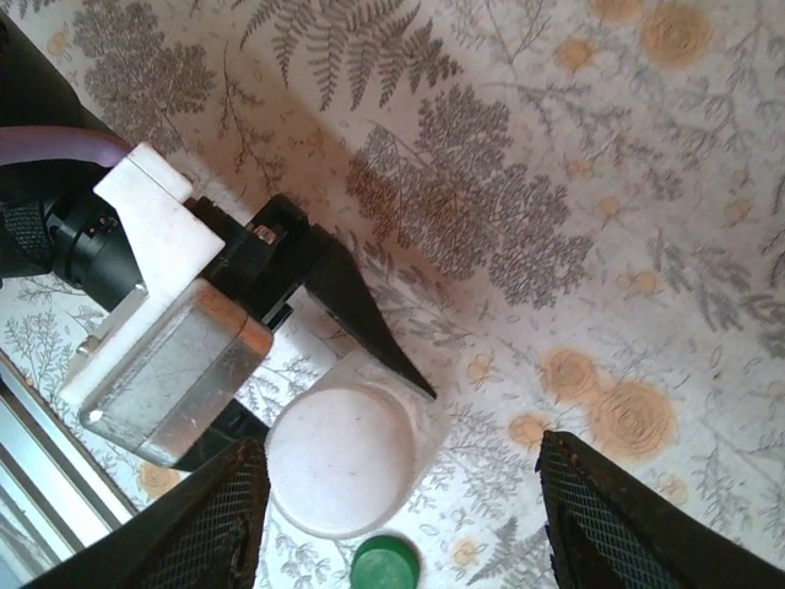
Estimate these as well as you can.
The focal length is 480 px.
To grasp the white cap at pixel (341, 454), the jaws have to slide left.
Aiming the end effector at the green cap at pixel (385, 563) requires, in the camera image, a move down.
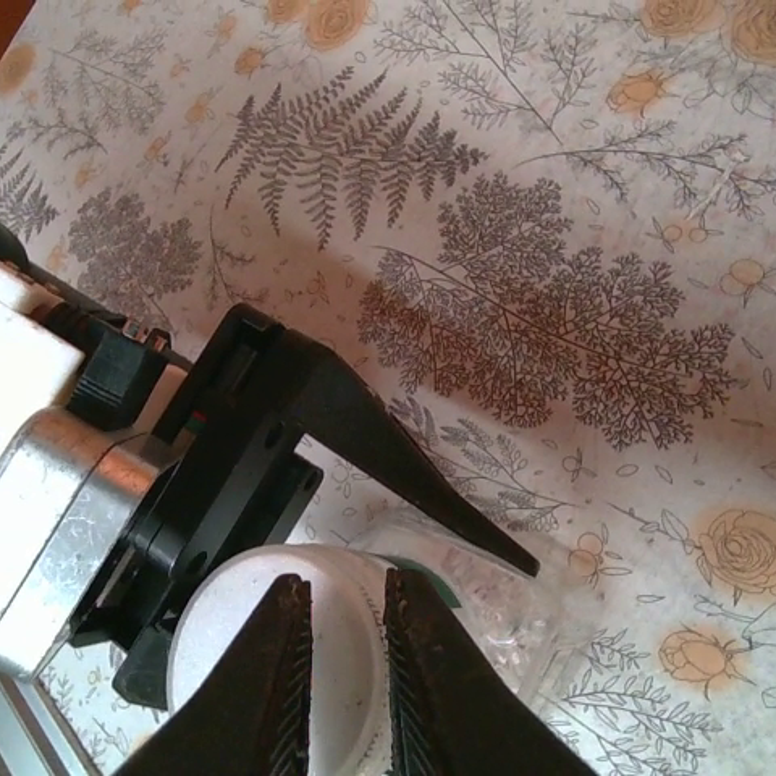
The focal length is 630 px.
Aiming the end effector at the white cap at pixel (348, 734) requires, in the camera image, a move down.
